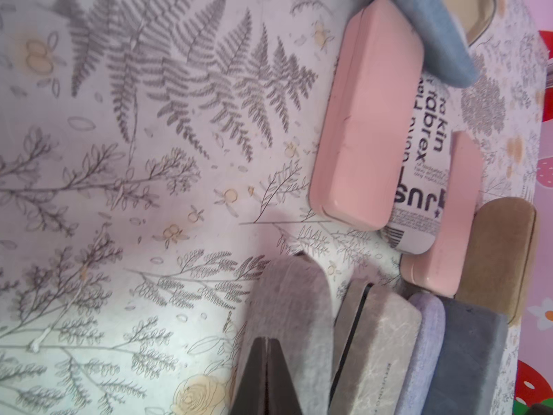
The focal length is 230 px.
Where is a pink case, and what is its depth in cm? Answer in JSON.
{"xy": [381, 59], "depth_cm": 17.4}
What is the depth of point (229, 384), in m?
0.160
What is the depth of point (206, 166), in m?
0.145
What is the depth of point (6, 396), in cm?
10.6
